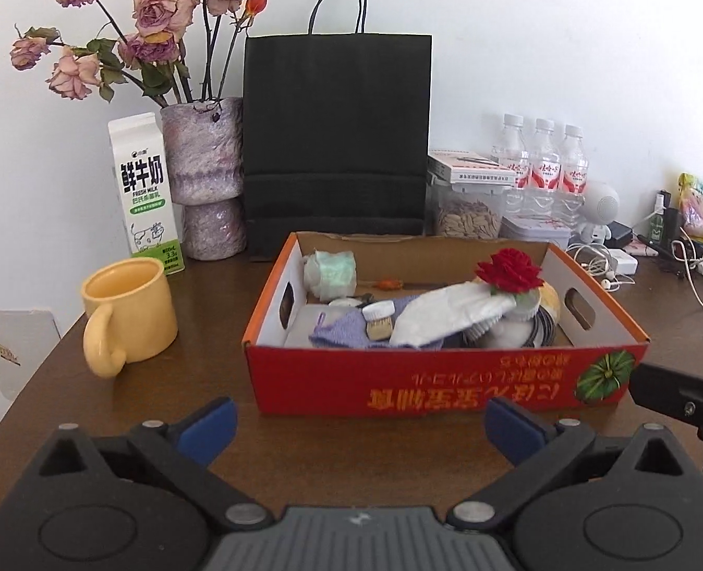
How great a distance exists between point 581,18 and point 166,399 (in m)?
0.85

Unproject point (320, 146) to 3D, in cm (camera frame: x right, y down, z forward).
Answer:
(-4.2, -19.0, 50.8)

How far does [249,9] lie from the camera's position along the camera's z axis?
0.32 meters

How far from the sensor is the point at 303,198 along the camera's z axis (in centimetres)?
53.7

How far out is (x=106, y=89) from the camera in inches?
15.40

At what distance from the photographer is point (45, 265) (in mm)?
674

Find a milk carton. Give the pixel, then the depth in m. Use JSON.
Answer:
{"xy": [147, 196], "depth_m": 0.467}

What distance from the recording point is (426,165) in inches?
20.18

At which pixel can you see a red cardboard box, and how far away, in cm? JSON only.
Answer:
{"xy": [415, 380], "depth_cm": 26.9}

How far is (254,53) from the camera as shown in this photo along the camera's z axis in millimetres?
449

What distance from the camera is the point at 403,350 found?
25.6cm

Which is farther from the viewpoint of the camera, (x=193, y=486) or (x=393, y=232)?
(x=393, y=232)

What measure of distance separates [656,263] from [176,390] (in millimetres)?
825

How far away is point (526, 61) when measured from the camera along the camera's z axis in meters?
0.54

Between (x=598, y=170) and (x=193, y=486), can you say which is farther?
(x=598, y=170)

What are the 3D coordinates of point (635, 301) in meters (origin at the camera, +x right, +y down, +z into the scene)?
(0.422, 0.018, 0.468)

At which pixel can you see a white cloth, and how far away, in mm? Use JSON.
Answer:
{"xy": [440, 317], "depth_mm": 318}

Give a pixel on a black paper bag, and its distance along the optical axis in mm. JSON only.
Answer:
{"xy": [336, 134], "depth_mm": 501}

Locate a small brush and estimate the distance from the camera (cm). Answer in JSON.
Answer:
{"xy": [379, 319], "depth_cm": 33.9}

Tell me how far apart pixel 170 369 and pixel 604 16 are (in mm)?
896

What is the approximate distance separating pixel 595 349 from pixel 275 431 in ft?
0.84

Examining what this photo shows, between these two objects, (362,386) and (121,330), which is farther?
(121,330)

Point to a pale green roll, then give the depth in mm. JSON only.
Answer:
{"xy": [331, 269], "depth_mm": 417}
